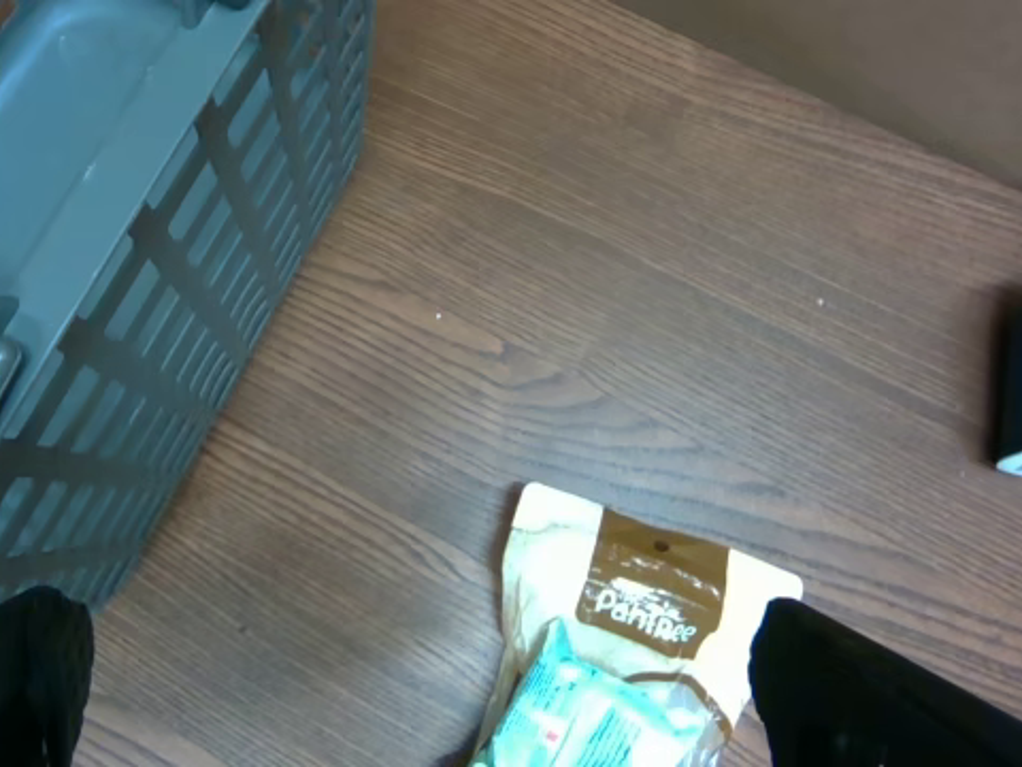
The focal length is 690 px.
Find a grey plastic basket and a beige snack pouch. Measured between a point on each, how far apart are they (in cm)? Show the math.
Grey plastic basket: at (39, 177), depth: about 42.7 cm
Beige snack pouch: at (650, 599), depth: about 35.4 cm
Difference across the image: about 42.8 cm
Depth difference = 42.7 - 35.4 = 7.3 cm
Distance = sqrt(difference across the image^2 + depth difference^2) = sqrt(42.8^2 + 7.3^2) = 43.4 cm
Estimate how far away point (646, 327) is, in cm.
42.6
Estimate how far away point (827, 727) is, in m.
0.08
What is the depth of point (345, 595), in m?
0.39
